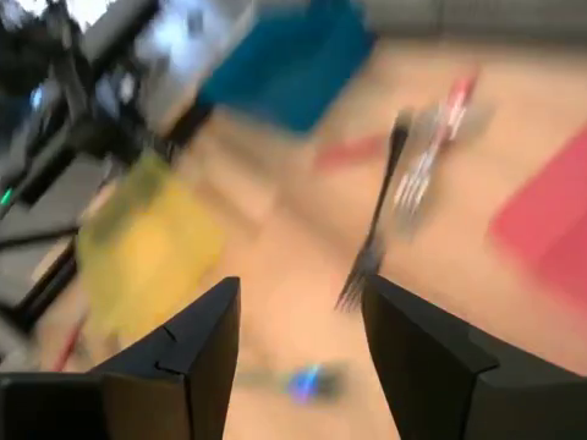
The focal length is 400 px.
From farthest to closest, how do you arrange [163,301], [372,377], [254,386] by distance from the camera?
[163,301], [254,386], [372,377]

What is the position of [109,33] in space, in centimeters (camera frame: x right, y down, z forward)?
(-43.5, -44.1, 90.9)

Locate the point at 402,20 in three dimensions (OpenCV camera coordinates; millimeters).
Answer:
(137, -251, 507)

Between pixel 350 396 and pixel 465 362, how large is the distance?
10.97 inches

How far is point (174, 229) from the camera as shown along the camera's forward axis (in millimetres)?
588

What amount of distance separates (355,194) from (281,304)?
0.14 meters

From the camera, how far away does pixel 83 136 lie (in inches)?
23.44

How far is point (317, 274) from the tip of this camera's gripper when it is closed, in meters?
0.29

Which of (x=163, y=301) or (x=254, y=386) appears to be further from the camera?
(x=163, y=301)

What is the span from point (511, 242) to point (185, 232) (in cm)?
41.2

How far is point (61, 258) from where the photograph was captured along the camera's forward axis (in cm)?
73.1

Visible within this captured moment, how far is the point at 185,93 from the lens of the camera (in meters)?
0.81

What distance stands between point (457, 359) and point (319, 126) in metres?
0.48

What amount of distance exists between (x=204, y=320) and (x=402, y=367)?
0.04 m

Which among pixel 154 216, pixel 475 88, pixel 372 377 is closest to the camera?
pixel 372 377

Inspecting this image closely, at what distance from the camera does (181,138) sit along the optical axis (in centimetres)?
72.6

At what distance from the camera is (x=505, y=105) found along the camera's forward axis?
1.239 ft

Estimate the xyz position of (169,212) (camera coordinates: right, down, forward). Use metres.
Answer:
(-0.198, -0.013, 0.622)

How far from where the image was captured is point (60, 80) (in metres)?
0.49

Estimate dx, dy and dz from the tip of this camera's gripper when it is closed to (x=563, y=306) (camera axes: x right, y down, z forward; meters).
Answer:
(0.174, 0.038, 0.161)

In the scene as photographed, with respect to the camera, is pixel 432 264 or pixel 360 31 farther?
pixel 360 31

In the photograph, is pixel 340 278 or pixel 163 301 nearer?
pixel 340 278

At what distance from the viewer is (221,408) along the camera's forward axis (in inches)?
3.22

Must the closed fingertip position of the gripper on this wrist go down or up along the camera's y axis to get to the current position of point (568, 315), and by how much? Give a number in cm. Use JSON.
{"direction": "down", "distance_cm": 4.3}

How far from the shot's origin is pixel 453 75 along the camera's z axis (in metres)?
0.43

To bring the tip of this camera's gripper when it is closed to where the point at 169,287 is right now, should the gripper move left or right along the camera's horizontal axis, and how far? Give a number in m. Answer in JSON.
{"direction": "left", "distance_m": 0.161}

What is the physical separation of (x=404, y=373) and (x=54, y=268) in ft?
2.64
